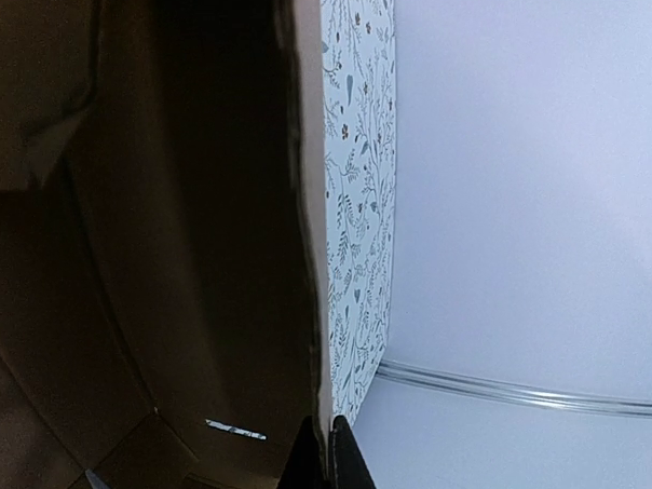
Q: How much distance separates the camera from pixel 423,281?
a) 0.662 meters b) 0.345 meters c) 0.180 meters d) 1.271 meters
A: a)
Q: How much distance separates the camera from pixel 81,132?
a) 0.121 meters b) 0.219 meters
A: a)
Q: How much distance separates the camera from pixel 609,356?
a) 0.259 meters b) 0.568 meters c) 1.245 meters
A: b)
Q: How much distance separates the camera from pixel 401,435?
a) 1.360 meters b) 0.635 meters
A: b)
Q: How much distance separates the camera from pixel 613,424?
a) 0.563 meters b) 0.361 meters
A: a)
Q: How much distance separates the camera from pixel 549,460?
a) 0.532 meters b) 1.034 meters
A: a)
